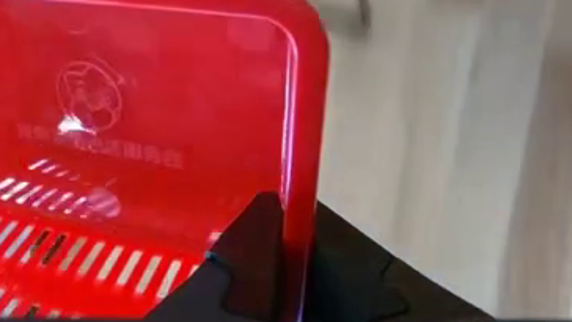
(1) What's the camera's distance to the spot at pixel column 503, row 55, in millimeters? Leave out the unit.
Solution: 355
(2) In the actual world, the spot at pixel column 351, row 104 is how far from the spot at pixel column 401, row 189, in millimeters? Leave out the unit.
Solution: 70
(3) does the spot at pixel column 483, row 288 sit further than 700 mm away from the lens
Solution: No
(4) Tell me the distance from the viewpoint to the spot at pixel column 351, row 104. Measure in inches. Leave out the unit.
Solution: 14.8
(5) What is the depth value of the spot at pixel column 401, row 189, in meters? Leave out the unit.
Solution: 0.363
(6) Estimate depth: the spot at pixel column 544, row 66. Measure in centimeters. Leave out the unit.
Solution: 35.0
